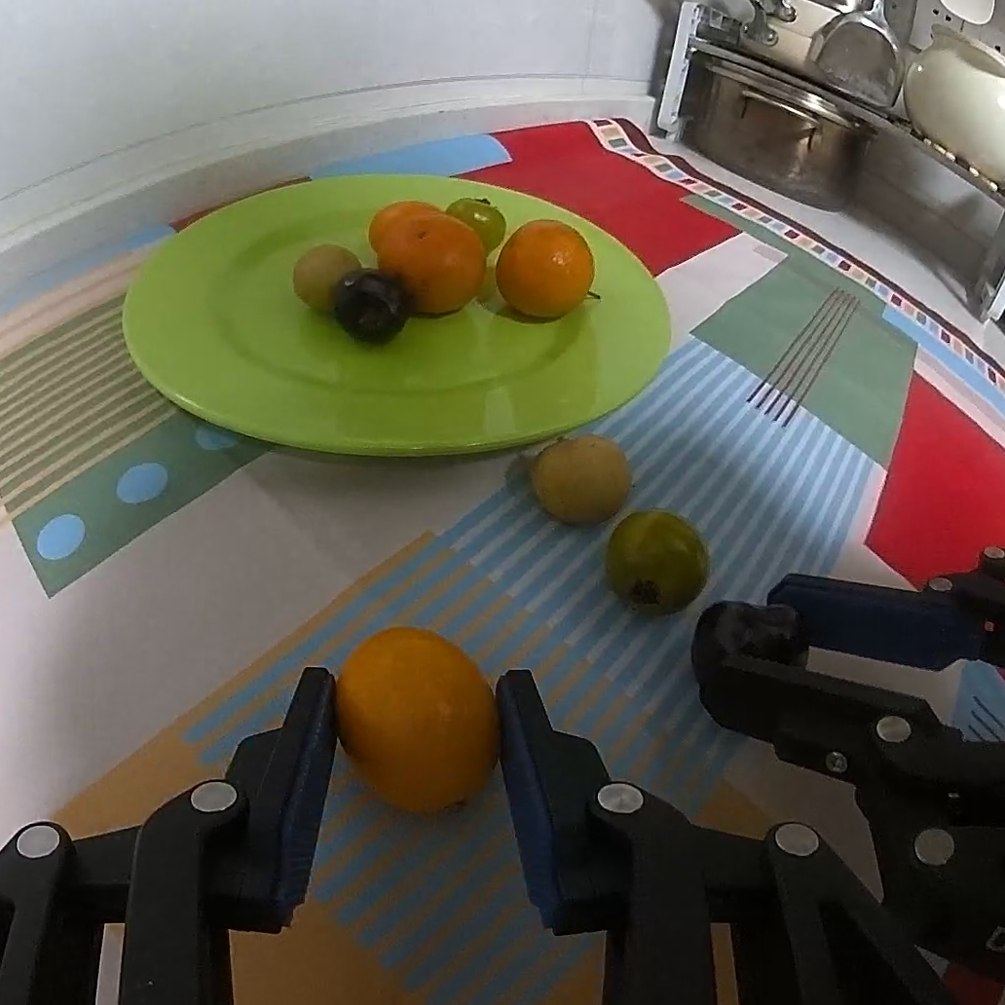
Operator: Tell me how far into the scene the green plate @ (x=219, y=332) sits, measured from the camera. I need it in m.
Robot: 0.204 meters
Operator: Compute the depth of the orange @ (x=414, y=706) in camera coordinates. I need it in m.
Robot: 0.105 meters
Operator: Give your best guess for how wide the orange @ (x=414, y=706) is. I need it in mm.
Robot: 30 millimeters
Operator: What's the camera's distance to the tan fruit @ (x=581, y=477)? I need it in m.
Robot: 0.156 meters
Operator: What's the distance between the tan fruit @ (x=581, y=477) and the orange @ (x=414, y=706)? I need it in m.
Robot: 0.082 meters
